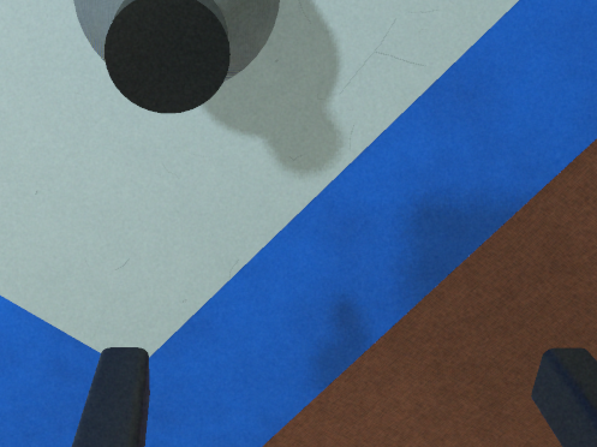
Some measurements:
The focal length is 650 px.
The bottle: offset from the fingertips, in the hand frame, in cm? Use a full sentence.

Using the gripper's own axes, the move from the fingertips to the bottle is 3.0 centimeters left, 4.6 centimeters up and 6.6 centimeters forward.

How far must the fingertips go to be at the point at (x=33, y=93), in cm? Use a full sentence.

The Euclidean distance from the gripper fingertips to the point at (x=33, y=93) is 30.1 centimeters.

whats the distance to the point at (x=352, y=176) from the gripper fingers
Report lengths in cm. Use a full sentence.

The distance separating the point at (x=352, y=176) from the fingertips is 30.0 centimeters.

